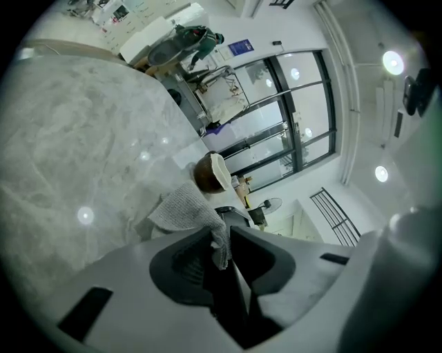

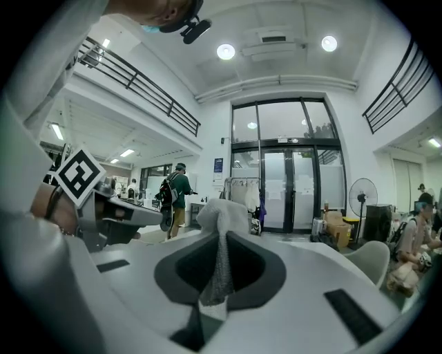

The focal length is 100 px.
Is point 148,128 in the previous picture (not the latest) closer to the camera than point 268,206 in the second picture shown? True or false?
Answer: True
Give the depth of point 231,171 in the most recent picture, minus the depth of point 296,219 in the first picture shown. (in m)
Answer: -1.11
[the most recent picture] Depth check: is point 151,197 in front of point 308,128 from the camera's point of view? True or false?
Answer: False
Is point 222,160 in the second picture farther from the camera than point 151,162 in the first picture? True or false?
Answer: True
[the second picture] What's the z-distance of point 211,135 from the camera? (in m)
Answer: 3.49
